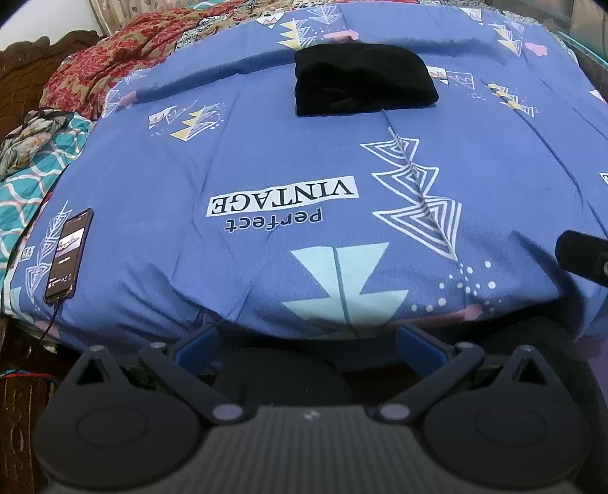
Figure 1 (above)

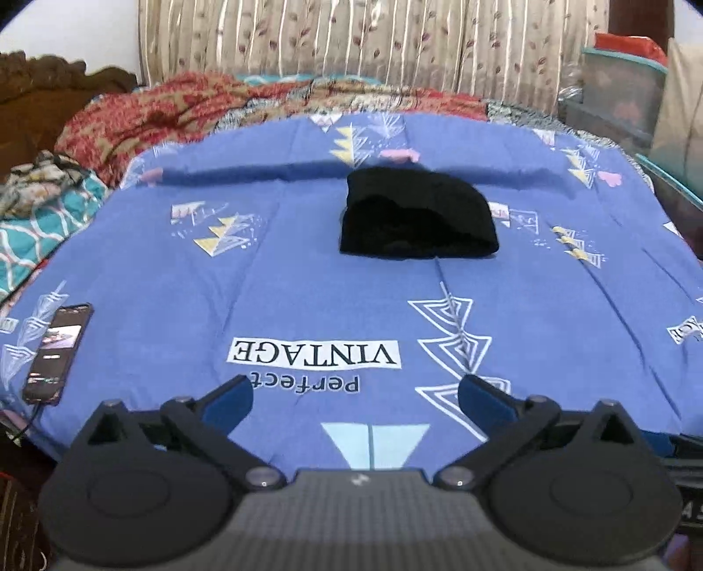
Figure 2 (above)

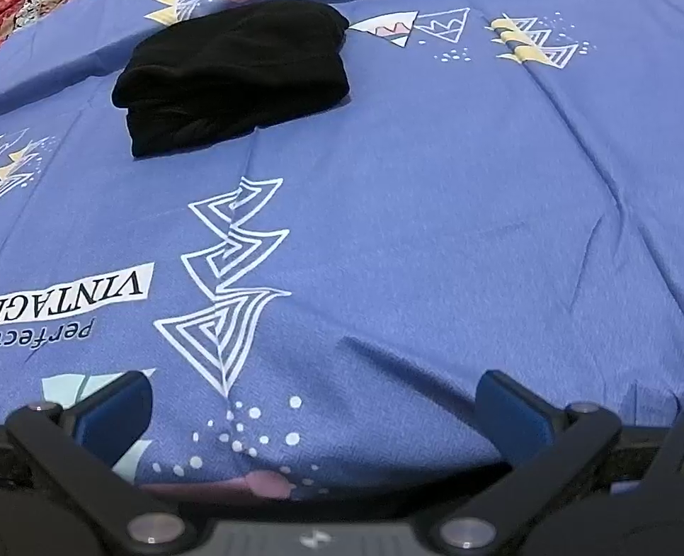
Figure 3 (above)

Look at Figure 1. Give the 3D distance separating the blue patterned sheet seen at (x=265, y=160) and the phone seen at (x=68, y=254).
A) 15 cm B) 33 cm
B
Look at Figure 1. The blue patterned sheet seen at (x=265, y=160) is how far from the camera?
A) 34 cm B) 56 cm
A
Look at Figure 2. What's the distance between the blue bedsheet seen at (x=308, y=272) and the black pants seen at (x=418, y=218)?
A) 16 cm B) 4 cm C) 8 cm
A
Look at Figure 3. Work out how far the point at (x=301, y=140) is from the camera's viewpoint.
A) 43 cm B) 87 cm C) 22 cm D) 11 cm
A
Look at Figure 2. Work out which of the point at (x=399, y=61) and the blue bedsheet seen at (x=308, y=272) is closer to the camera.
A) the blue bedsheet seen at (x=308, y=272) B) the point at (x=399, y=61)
A
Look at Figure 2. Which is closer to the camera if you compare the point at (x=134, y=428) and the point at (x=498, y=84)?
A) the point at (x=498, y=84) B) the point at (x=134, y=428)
B
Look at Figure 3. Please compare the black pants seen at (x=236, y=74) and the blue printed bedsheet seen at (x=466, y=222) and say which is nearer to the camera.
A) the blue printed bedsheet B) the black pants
A
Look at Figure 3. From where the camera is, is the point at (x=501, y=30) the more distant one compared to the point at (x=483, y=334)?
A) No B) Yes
B
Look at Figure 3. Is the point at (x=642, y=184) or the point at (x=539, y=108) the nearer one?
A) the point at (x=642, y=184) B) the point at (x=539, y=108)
A
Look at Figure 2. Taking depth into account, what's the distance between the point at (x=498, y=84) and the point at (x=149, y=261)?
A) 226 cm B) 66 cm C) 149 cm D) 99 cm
C
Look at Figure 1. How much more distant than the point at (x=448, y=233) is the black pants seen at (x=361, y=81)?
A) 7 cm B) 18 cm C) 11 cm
C
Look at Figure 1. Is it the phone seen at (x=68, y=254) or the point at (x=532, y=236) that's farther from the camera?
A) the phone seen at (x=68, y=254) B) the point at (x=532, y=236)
A
